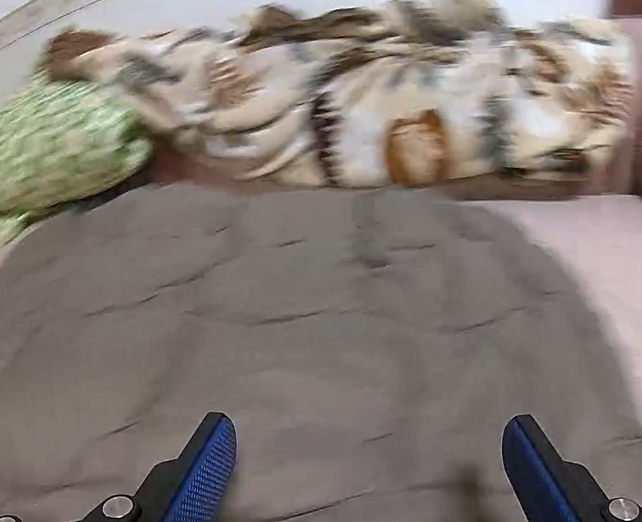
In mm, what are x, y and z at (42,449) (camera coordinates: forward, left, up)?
(143, 120, -74)

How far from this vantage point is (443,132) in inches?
23.53

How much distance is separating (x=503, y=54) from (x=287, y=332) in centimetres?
68.4

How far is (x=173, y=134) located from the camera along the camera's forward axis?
0.64 m

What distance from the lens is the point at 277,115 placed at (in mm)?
647

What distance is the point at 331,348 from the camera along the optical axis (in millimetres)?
178

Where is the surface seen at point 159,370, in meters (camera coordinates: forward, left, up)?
(0.172, 0.069, -0.045)

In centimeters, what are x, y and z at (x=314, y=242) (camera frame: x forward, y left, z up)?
(26.8, 0.4, 1.1)

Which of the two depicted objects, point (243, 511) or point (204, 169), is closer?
point (243, 511)

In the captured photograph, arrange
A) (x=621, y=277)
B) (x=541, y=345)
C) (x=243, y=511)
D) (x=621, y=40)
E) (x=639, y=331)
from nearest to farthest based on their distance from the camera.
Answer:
(x=243, y=511)
(x=541, y=345)
(x=639, y=331)
(x=621, y=277)
(x=621, y=40)

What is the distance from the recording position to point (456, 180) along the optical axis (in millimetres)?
614

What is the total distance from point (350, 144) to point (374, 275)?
45.3 centimetres

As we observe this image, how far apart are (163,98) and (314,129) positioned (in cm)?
24.8

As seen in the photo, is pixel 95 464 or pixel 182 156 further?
pixel 182 156

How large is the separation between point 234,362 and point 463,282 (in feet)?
0.43

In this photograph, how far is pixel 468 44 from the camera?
71.1 centimetres

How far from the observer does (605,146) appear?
21.68 inches

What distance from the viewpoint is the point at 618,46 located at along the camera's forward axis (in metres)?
0.57

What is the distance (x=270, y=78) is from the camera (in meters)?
0.68

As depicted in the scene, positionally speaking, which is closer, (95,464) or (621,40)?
(95,464)

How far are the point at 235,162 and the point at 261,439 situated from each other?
556 mm

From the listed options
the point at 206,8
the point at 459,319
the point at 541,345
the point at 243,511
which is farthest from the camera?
the point at 206,8

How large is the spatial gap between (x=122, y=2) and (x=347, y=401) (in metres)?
1.10
